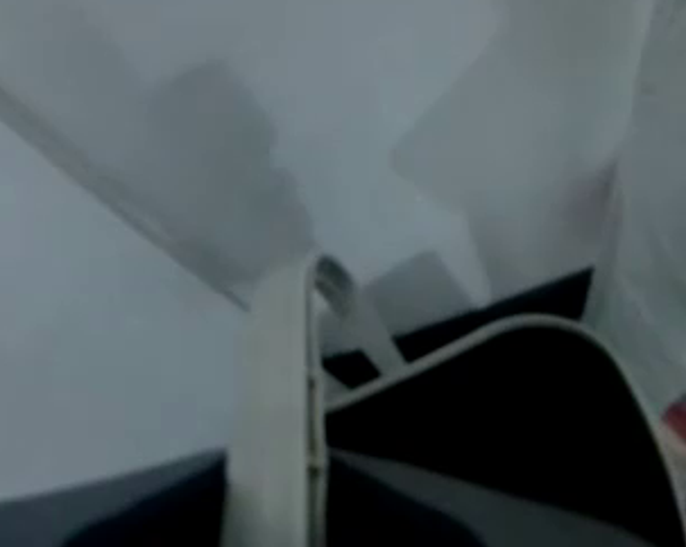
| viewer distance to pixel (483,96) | 8 inches. |
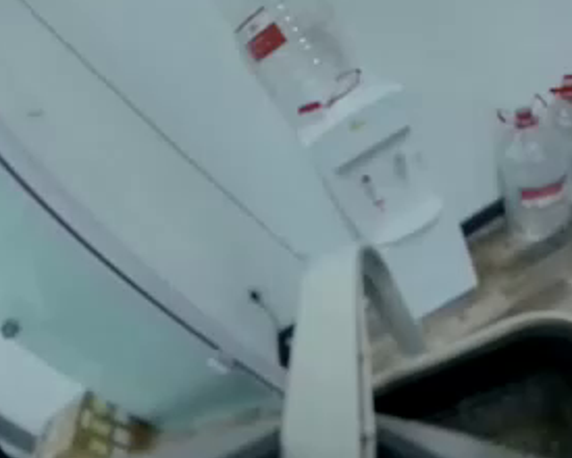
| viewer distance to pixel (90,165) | 40 inches. |
